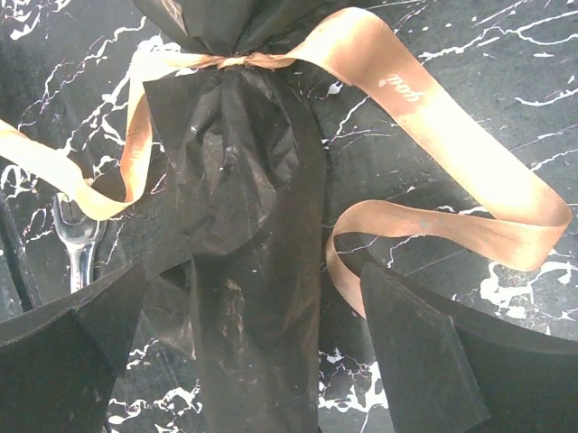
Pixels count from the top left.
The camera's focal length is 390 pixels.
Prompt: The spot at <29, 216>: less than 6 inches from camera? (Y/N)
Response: N.

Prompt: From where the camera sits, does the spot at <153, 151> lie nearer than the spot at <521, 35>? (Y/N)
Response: N.

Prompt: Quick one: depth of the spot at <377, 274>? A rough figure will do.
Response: 5 inches.

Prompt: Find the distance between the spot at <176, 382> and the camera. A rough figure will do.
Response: 11 inches.

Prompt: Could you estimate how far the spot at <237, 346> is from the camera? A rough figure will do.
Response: 6 inches.

